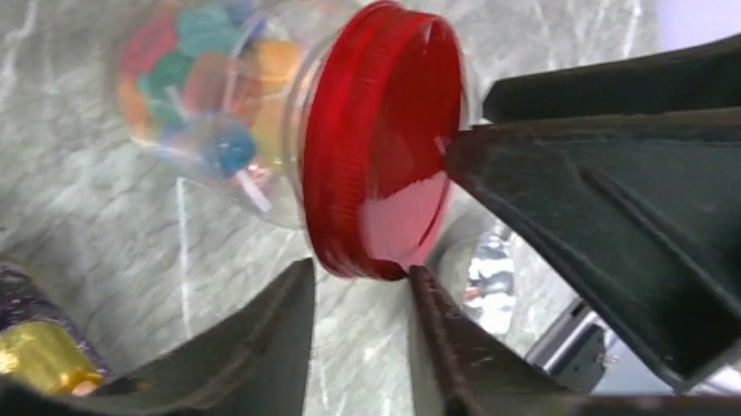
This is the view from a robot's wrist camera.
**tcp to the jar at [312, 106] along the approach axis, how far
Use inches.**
0.4 in.

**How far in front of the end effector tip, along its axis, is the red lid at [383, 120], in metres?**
0.010 m.

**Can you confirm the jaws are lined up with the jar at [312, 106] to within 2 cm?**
No.

